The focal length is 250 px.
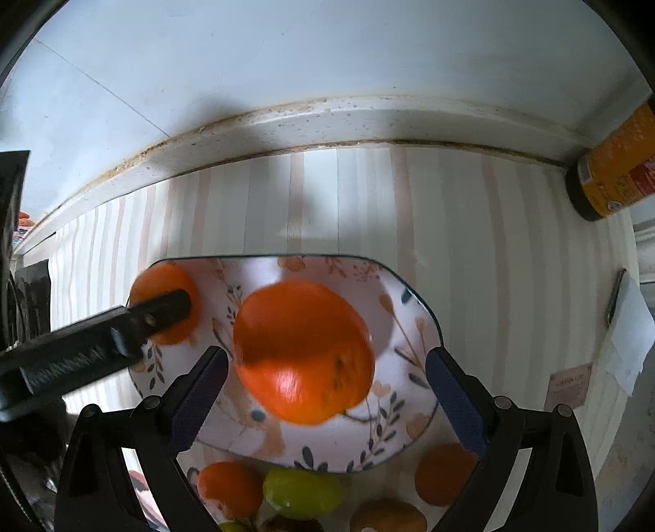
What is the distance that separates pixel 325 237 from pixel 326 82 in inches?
4.39

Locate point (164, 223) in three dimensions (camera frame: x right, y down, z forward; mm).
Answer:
(-160, -54, 210)

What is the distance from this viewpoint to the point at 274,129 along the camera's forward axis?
0.164 meters

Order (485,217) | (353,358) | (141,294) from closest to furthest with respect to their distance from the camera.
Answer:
1. (353,358)
2. (141,294)
3. (485,217)

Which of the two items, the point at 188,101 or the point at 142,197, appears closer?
the point at 188,101

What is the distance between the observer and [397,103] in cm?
13.9

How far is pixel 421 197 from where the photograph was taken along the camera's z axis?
17.2 centimetres

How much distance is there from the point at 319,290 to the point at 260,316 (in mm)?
31

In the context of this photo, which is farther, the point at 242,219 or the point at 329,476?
the point at 242,219

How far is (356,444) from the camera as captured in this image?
0.154 meters

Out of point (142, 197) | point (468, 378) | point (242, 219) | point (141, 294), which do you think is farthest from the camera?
point (142, 197)

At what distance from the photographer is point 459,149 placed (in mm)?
168

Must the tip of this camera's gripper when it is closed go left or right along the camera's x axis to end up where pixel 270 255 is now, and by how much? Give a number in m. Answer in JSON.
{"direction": "left", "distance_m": 0.039}

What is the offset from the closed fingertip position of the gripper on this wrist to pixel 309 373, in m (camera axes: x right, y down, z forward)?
(-0.008, 0.004, -0.028)

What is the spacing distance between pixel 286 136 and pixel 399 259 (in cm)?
12.8

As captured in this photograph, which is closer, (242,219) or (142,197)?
(242,219)

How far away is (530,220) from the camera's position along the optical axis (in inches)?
6.11

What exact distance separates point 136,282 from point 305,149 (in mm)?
171

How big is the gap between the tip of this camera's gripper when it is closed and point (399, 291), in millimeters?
54

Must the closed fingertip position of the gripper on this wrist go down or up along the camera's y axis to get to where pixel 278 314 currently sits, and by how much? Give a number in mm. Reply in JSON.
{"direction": "up", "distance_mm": 20}

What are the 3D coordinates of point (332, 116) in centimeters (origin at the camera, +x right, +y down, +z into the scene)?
(0.4, -11.4, 15.2)

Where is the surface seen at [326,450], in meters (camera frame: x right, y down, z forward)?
(0.000, 0.126, 0.154)

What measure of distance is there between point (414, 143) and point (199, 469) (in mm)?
377

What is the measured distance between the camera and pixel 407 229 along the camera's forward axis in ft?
0.566

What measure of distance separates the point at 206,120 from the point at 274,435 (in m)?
0.252

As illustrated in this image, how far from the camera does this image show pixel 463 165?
6.59 inches

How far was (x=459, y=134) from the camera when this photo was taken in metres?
0.156
